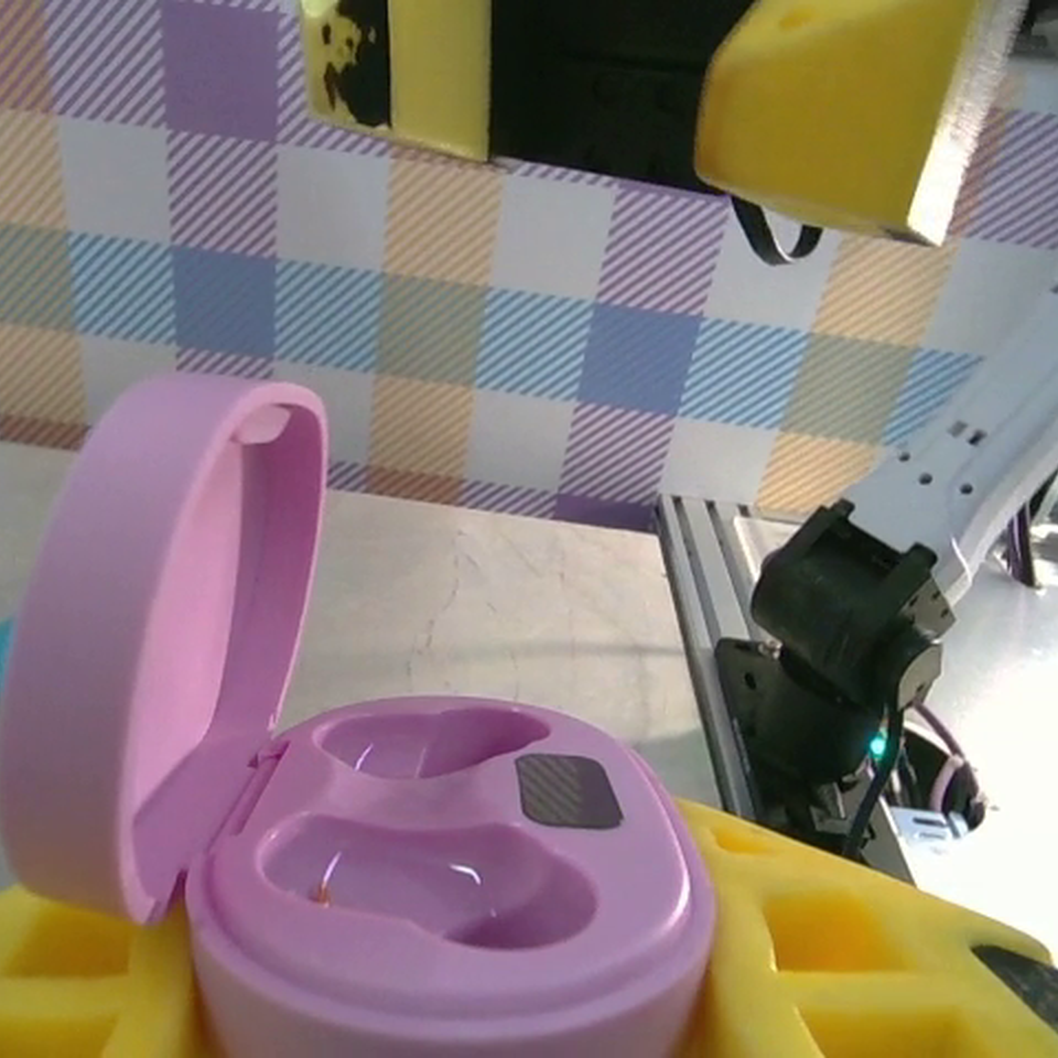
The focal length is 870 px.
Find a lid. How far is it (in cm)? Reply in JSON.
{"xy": [113, 728], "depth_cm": 5.1}
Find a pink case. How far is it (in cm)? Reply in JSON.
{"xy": [406, 876], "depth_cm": 6.7}
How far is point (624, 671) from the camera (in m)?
0.561
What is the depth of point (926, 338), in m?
0.692
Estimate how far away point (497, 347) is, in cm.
72.5
